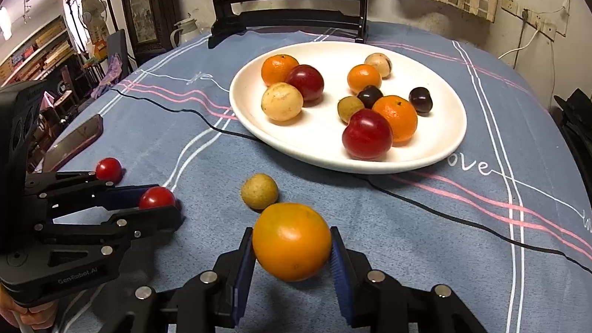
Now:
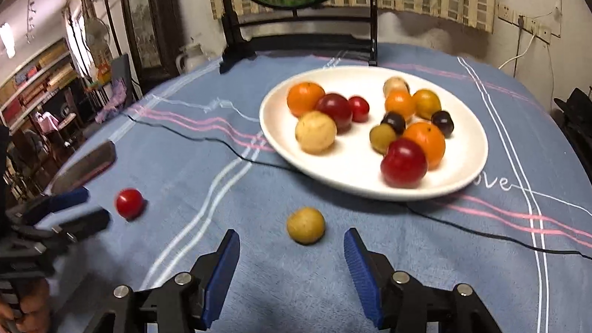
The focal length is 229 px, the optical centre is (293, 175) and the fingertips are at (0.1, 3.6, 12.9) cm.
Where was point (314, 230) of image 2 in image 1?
[265, 196]
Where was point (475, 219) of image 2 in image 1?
[444, 201]
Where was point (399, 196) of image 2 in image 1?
[358, 168]
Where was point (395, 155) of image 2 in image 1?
[356, 127]
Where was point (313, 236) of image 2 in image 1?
[264, 202]
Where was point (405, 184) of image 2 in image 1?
[367, 157]
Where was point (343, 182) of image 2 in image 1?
[302, 152]
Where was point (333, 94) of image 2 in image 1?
[305, 66]
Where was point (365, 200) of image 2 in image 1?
[324, 171]
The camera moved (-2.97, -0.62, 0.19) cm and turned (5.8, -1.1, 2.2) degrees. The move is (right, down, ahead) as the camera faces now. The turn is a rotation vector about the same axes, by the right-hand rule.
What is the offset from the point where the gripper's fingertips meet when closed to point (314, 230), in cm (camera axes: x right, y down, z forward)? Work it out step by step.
In image 1: (265, 196)
Lens distortion: small
Without the rotation = (265, 196) rotated by (-5.8, 1.1, -2.2) degrees = (270, 221)
Shift in x = 270 − 314 = -44 px
Pixels from centre = 270 − 293 = -23 px
Depth = (focal length × move right − pixels from centre × move ahead) / shift = (229 × (-2.97) − (-23) × 0.19) / (-44) = (-680.13 − (-4.37)) / (-44) = -675.76 / (-44) = 15.4 cm
Right of the camera = (x − centre x) × depth / focal length = (314 − 293) × 15.4 / 229 = 1.4 cm
Down from the camera = (y − centre y) × depth / focal length = (230 − 175) × 15.4 / 229 = 3.7 cm
From the fingertips = (right, down, depth) − fingertips = (1.4, 3.7, 15.4) − (0.1, 3.6, 12.9) = (1.3, 0.1, 2.5) cm
Is that point where the fingertips would close? no
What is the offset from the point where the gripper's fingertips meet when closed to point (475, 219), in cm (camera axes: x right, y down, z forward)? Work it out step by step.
In image 1: (444, 201)
Lens distortion: too large to triangulate
Depth by eye ≈ 14.3 cm
Right of the camera ≈ 15.1 cm
Down from the camera ≈ 3.7 cm
From the fingertips = (right, down, depth) − fingertips = (15.1, 3.7, 14.3) − (0.1, 3.6, 12.9) = (15.0, 0.1, 1.4) cm
Is that point where the fingertips would close? no
